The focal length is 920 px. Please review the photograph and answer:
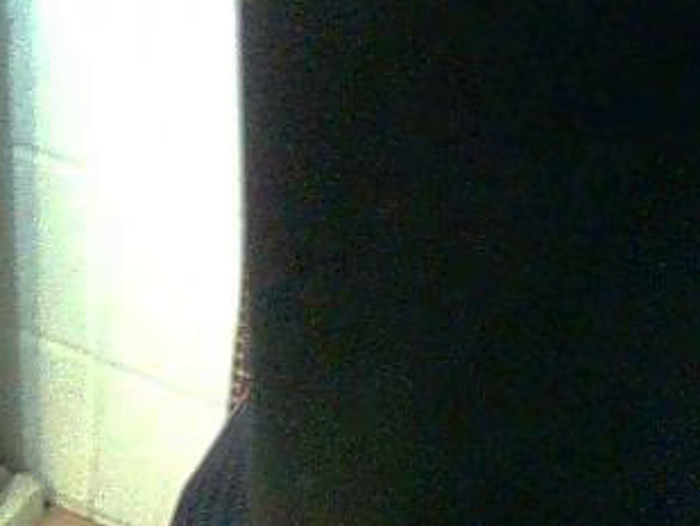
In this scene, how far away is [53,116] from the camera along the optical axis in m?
0.949

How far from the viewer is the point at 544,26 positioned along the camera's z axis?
2.39 inches

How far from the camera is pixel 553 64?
0.200ft

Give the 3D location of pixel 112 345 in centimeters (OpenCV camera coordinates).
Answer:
(-26.5, 9.2, 103.0)

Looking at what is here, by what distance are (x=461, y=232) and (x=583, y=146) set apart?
0.010m

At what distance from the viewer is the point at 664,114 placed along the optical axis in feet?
0.201

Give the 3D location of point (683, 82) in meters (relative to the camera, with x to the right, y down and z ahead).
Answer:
(0.022, -0.012, 0.061)

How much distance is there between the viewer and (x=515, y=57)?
0.061m

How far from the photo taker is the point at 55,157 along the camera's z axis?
3.169ft

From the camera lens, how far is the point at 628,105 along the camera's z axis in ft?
0.201

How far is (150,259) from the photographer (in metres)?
0.965

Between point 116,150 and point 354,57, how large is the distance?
2.982 ft

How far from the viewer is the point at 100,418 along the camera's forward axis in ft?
3.547

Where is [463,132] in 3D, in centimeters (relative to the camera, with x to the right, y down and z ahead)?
(0.8, -0.9, 6.2)
